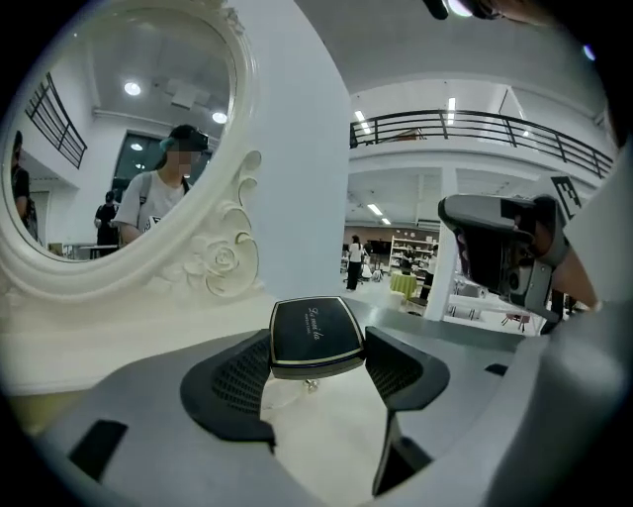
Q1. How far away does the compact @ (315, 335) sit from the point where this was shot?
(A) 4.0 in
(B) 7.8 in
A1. (A) 4.0 in

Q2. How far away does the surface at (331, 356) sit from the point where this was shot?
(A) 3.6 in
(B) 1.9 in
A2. (A) 3.6 in

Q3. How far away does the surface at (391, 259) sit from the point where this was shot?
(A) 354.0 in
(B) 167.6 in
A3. (B) 167.6 in

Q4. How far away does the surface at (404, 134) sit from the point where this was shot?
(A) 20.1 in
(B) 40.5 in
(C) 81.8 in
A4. (C) 81.8 in

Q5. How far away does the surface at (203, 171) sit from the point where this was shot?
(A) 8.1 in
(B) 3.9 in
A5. (A) 8.1 in

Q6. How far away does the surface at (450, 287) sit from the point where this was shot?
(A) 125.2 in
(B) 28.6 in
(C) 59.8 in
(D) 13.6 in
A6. (C) 59.8 in

